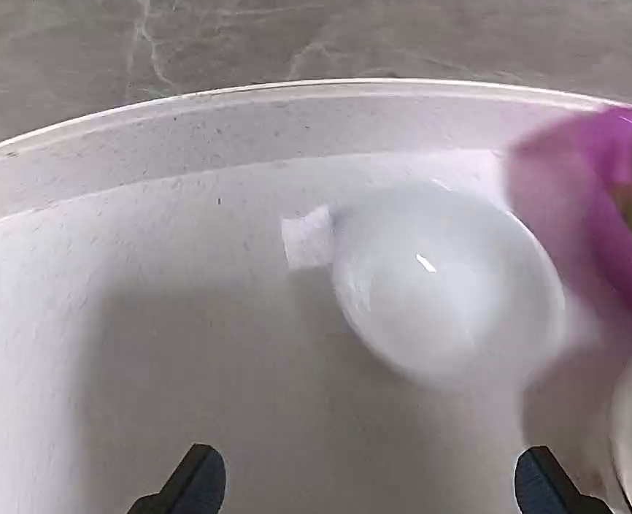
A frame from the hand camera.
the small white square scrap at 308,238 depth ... 0.267 meters.
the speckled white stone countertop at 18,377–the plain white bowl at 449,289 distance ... 0.258 meters.
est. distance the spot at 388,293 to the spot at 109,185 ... 0.197 meters.
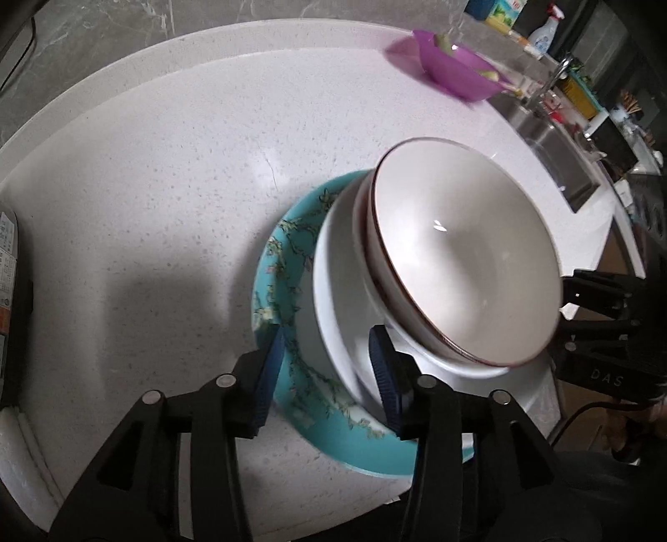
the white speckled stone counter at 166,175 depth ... 0.189 meters.
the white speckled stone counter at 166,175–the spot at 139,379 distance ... 0.175 meters.
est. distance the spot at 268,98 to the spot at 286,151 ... 0.104 meters.
